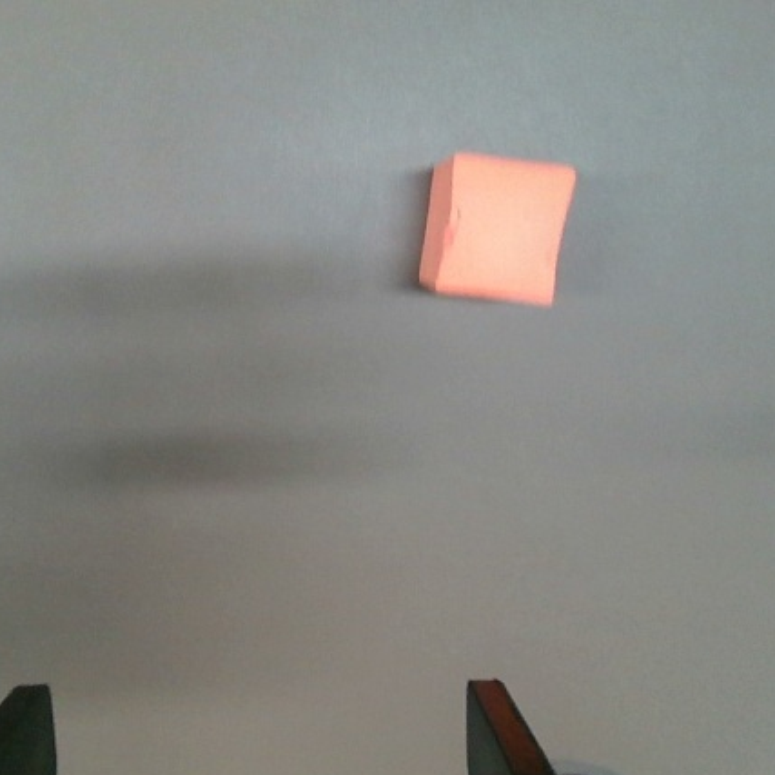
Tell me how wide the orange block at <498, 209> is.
~0.068 metres

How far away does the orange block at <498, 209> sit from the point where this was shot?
~0.349 metres

